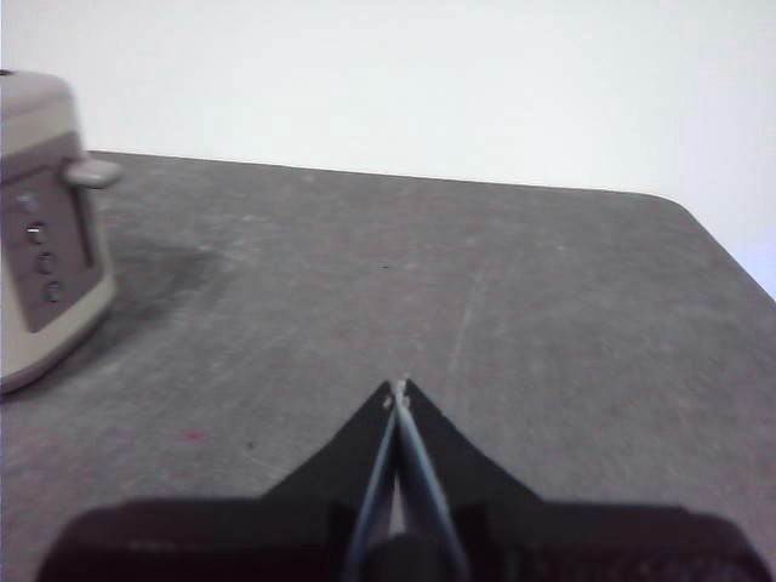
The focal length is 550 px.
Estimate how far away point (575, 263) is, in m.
0.565
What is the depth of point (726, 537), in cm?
5.5
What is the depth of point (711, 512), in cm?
30.5
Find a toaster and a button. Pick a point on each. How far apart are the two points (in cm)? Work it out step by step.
Toaster: pixel (57, 284), depth ≈ 35.4 cm
Button: pixel (36, 230), depth ≈ 33.3 cm
Difference in the image plane ≈ 3.2 cm
Depth difference = 35.4 − 33.3 = 2.1 cm
Total distance = √(difference in the image plane² + depth difference²) = √(3.2² + 2.1²) = 3.8 cm
